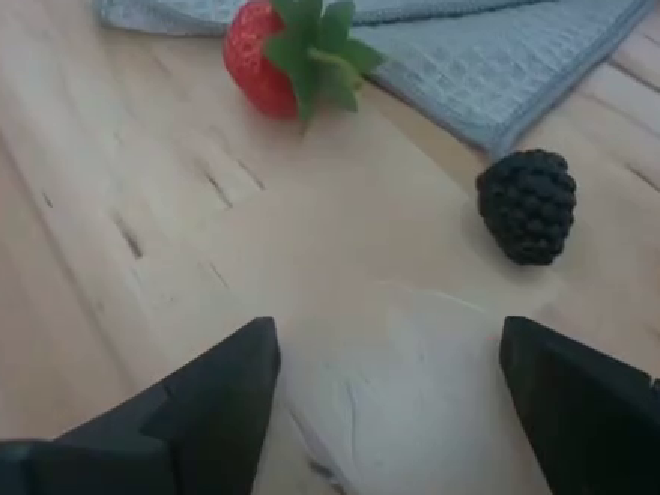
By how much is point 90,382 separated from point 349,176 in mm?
82

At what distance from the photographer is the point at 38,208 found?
13.4 cm

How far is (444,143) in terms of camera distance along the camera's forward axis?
144 mm

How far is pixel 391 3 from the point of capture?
171 millimetres

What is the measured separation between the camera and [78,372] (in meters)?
0.110

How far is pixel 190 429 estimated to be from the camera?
6.3cm

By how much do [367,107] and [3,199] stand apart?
0.107m

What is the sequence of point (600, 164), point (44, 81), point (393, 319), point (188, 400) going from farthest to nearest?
point (44, 81)
point (600, 164)
point (393, 319)
point (188, 400)

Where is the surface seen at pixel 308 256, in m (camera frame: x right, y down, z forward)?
(-0.005, 0.002, 0.125)

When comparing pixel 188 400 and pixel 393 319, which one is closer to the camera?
pixel 188 400

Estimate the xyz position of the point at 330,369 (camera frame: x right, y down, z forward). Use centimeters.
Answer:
(0.0, 2.7, 10.9)

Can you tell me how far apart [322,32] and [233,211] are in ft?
0.174

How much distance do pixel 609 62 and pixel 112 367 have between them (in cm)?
17.6

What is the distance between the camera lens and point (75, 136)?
0.484 feet

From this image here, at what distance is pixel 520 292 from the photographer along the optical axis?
118 mm

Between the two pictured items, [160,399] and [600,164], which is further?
[600,164]

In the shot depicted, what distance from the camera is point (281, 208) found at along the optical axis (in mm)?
132

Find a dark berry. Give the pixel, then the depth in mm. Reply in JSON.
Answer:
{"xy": [529, 205], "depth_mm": 110}

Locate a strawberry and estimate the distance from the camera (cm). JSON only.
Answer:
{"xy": [284, 51], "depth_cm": 12.6}
